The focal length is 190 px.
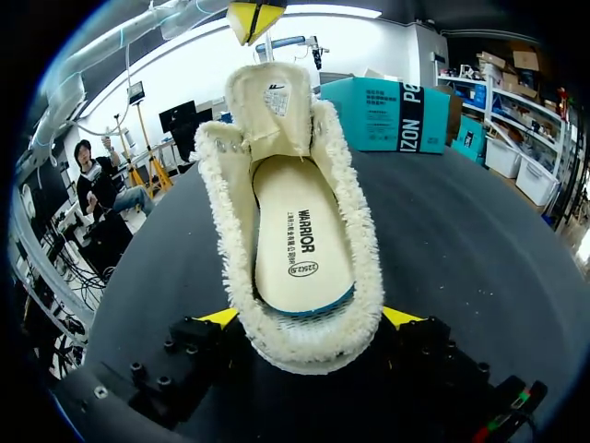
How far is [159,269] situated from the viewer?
14.8 cm

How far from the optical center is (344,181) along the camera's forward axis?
0.280ft

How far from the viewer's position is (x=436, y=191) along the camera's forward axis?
0.21 meters

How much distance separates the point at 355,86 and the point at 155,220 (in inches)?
15.14

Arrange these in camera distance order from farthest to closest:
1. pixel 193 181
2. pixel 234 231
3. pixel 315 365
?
pixel 193 181, pixel 234 231, pixel 315 365

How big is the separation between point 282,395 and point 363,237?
3.53 inches

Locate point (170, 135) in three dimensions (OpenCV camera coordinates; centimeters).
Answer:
(-219.5, -159.2, 221.4)

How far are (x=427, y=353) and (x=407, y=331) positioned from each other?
0.01 meters

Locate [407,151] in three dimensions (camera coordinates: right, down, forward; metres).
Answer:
(0.206, -0.172, 0.337)

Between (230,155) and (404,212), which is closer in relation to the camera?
(230,155)

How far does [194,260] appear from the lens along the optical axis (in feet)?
0.51

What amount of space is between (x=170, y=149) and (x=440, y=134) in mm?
3802

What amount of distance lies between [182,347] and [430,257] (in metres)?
0.17

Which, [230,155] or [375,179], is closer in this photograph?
[230,155]

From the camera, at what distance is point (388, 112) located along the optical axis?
281 mm

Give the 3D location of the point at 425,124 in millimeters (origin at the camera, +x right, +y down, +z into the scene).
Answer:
(240, -225, 293)

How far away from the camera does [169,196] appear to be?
0.916ft

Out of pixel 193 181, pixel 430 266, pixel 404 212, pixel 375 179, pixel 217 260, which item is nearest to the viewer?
pixel 430 266

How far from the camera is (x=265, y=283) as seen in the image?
0.09 meters

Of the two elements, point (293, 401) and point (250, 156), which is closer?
point (293, 401)

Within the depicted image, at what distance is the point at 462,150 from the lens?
107.6 centimetres

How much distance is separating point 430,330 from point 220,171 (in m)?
0.13

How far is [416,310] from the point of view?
4.06 inches
